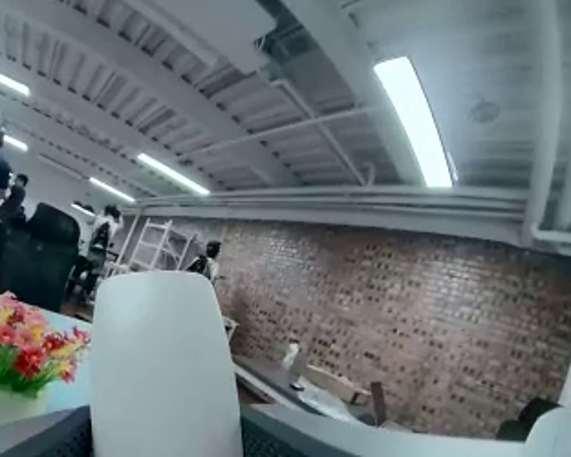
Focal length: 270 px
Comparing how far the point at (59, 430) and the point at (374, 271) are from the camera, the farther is the point at (374, 271).
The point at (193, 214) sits 5.1 m from the camera.
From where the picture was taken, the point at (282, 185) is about 4.0 m away.
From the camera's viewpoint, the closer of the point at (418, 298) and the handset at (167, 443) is the handset at (167, 443).
